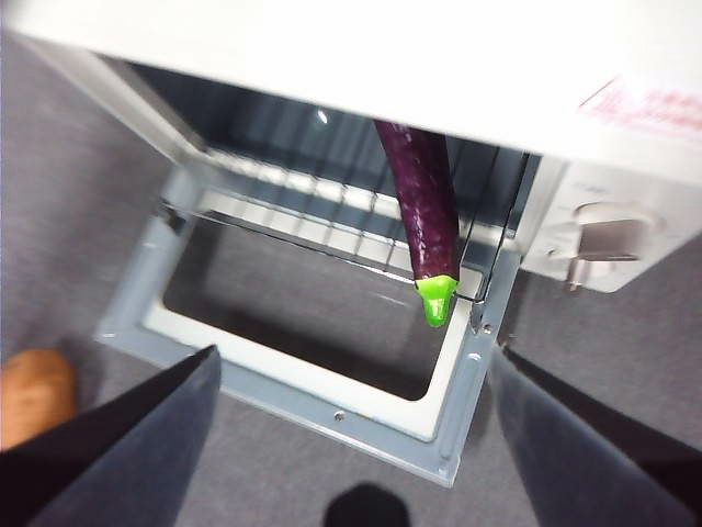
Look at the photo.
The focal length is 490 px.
### Moving the orange-brown potato the least distance sideways to touch a side border, which border, left or right, would it touch?
Left.

### Cropping in from just one edge, from which edge, bottom or top, would the dark purple eggplant survive longer than the orange-brown potato?
Bottom.

### Viewed upside down, would the dark purple eggplant look lower in the photo than the orange-brown potato?
Yes.

### A point one quarter of the way from the orange-brown potato toward the dark purple eggplant lies on which side of the orange-brown potato, right or left?
Right.

